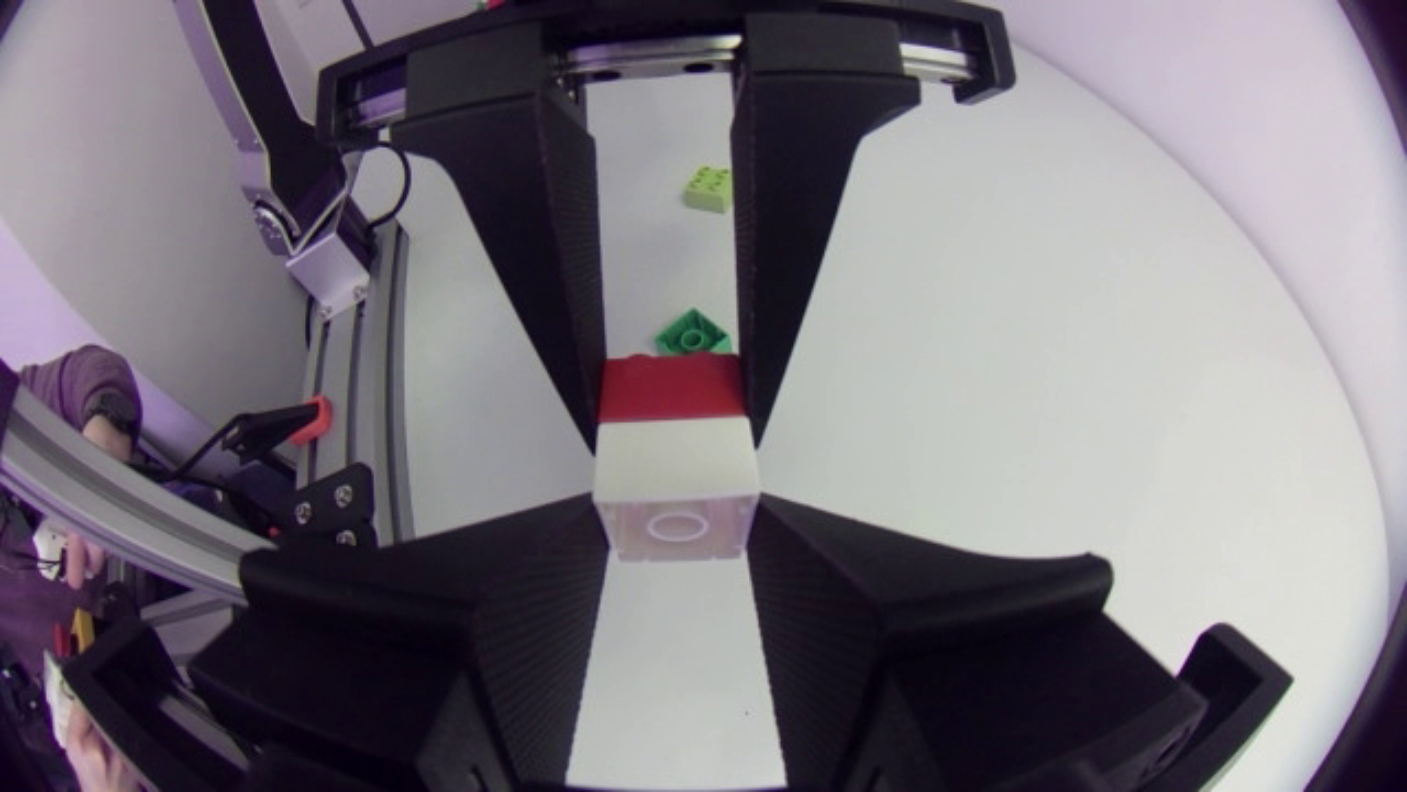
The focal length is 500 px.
(1) How wide do my fingers need to spread to hold the white brick near [676, 496]? Tell me briefly.
Solution: Maybe 1.3 in.
(2) Let me know the depth of the white brick near [676, 496]. Answer in a sentence.
Solution: It's about 3.9 in away.
